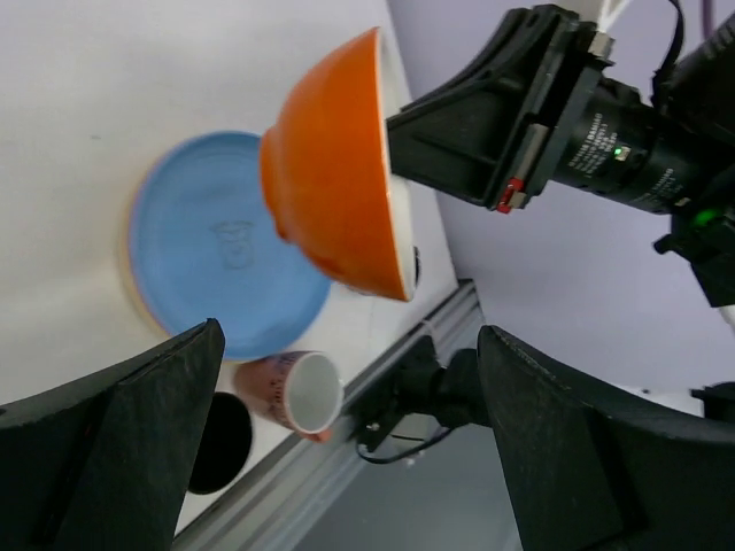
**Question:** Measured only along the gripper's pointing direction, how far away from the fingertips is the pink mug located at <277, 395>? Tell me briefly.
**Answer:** Roughly 7.6 cm ahead of the tips.

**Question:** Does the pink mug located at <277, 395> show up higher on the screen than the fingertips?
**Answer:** No.

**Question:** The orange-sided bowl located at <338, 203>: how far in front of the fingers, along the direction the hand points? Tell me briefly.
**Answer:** Approximately 4.4 cm.

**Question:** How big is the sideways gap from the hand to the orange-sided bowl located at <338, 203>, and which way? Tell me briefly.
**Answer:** 0.5 cm left, approximately.

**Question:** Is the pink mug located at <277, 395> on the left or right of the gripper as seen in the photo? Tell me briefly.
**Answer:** Left, I think.

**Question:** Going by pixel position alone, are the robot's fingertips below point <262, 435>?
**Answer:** No.

